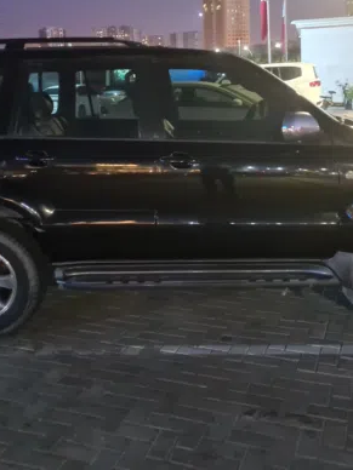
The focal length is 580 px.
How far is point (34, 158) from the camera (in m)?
3.430
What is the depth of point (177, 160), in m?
3.367
